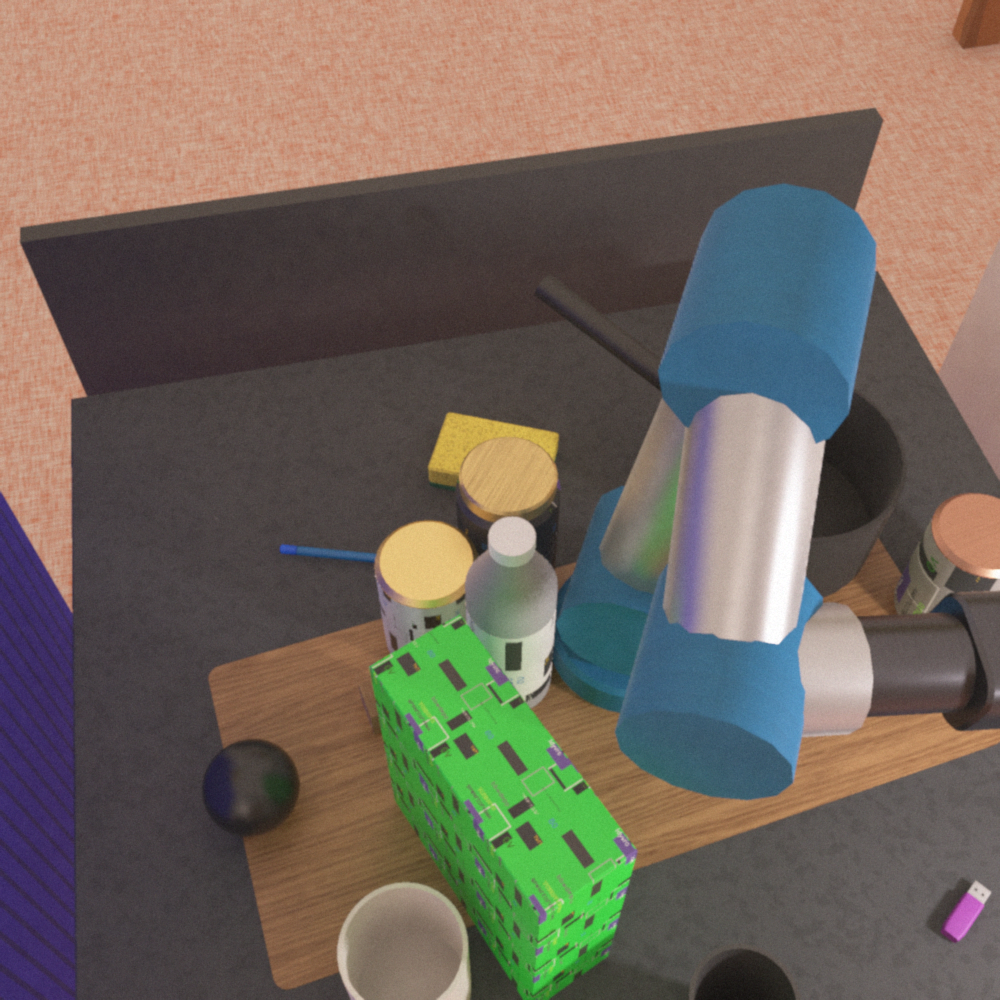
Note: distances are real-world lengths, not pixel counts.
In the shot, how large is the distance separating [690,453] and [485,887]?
0.933 feet

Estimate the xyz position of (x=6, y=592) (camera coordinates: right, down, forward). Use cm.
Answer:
(-47.2, 8.8, 112.2)

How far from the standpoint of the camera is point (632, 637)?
0.81 m

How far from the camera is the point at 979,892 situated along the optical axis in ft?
2.62

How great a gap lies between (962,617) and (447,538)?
352 millimetres

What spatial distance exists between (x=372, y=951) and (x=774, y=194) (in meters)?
0.54

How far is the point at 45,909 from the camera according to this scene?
3.515 ft

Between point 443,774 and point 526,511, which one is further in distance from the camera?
point 526,511

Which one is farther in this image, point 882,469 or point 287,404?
point 287,404

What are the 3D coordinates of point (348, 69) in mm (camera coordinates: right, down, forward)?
(-326, -925, 2523)

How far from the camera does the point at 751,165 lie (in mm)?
1132

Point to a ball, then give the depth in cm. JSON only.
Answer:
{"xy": [250, 787], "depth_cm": 78.2}

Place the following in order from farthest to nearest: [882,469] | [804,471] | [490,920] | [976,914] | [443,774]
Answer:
1. [882,469]
2. [976,914]
3. [490,920]
4. [443,774]
5. [804,471]

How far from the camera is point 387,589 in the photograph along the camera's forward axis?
2.692ft

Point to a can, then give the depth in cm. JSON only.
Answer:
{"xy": [421, 579], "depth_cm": 82.3}

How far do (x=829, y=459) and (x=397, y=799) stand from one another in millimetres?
470

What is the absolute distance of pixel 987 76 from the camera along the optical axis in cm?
251.1

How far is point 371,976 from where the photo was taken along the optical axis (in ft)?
2.52

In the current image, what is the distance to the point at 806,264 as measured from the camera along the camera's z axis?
56.7 cm
